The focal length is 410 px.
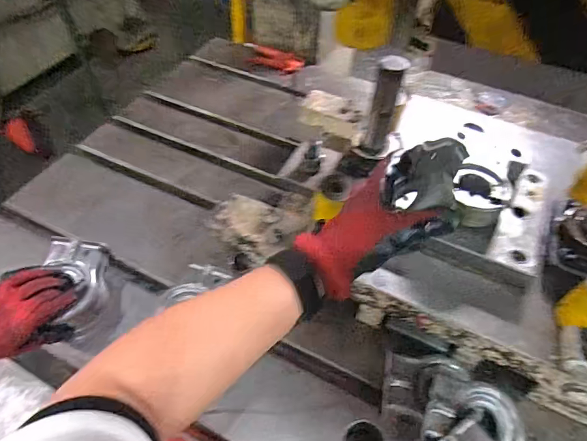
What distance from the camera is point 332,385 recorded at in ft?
1.811

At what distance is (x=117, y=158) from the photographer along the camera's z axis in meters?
0.778

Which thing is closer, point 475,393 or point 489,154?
point 475,393

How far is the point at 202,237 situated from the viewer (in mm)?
667

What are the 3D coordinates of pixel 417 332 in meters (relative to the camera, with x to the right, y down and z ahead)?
(0.166, 0.150, 0.552)

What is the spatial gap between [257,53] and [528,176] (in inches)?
28.46

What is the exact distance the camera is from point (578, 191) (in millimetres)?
594

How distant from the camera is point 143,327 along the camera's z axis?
302 mm

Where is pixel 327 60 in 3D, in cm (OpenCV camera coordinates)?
(8.4, -39.8, 103.0)

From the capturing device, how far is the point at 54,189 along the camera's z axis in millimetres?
727

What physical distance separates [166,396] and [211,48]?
0.994 m

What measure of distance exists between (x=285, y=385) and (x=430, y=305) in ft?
0.712

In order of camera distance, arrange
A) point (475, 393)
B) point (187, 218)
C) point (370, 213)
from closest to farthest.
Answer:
point (370, 213)
point (475, 393)
point (187, 218)

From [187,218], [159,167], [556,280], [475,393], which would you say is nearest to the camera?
[475,393]

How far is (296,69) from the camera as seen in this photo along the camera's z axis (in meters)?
1.003

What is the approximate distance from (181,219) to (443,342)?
436 mm

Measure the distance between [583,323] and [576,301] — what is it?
0.082 feet

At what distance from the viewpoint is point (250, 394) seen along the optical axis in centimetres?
53.7

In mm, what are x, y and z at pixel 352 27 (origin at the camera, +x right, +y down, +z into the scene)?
(51, -168, 358)

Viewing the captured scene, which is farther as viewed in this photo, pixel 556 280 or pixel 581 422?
pixel 556 280

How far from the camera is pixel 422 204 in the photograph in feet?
1.246

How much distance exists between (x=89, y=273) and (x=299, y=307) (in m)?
0.386
